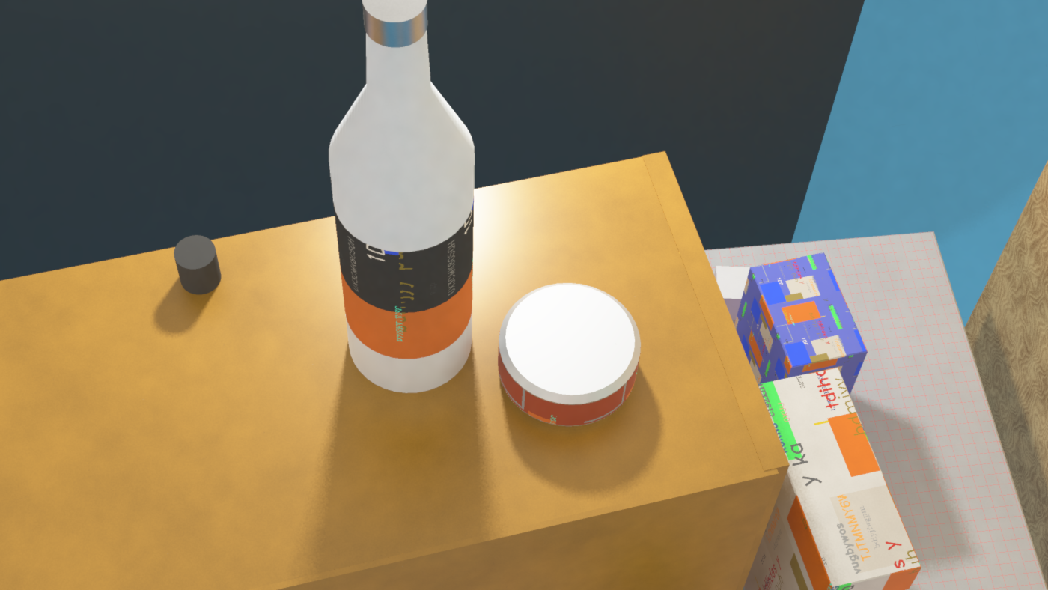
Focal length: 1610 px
What's the camera's distance to the spot at pixel [224, 254]? In centimetres, please.
around 102.7 cm

What's the camera's distance to the cap seen at [197, 264]? In centimetres, please.
around 98.8 cm

What's the camera's distance to the box seen at [829, 498]? In centimetres, please.
around 109.2 cm

What's the camera's distance to the can seen at [568, 354]? In centimetres, please.
around 95.5 cm

What's the camera's distance to the spot at pixel [774, 526]? In centimetres, please.
around 115.6 cm

What's the camera's distance to the bottle seen at [403, 211]? In centimetres, please.
around 82.1 cm

